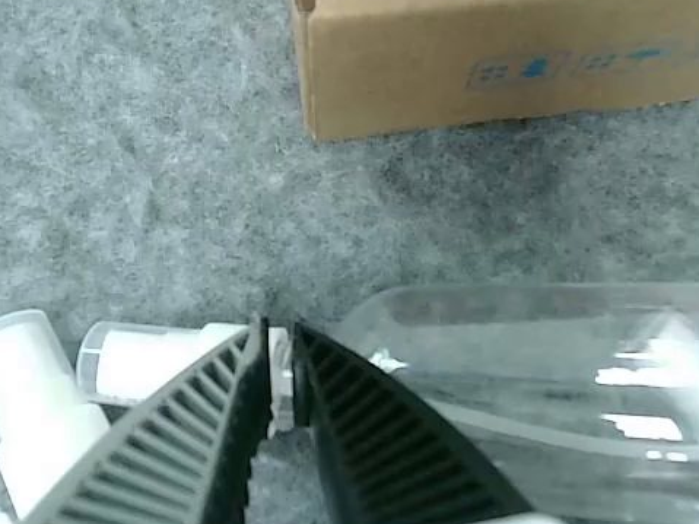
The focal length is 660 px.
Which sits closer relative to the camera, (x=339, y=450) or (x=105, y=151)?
(x=339, y=450)

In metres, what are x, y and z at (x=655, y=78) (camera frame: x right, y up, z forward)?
(0.063, 0.038, 0.138)

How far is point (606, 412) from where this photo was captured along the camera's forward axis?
0.453 feet

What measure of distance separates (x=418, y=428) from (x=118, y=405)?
71mm

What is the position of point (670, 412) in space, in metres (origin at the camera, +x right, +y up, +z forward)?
(0.066, -0.031, 0.136)

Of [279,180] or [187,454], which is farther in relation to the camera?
[279,180]

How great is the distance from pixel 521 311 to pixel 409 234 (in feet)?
0.098

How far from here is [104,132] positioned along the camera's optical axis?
157mm

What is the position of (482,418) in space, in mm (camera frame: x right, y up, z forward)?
(28, -33, 138)

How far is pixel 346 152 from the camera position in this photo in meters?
0.153

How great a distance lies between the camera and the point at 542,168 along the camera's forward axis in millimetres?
150

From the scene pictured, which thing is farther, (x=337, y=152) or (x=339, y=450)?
(x=337, y=152)

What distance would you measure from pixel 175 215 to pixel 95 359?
37 millimetres

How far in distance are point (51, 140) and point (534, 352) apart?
0.121m

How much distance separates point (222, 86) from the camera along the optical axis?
158 mm

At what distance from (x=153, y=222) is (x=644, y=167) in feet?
0.367

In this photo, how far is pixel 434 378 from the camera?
0.141m

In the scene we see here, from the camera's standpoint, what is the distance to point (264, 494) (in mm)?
138

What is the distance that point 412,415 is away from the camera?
10.2 centimetres

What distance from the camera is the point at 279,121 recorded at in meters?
0.155

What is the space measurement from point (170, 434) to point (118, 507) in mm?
15
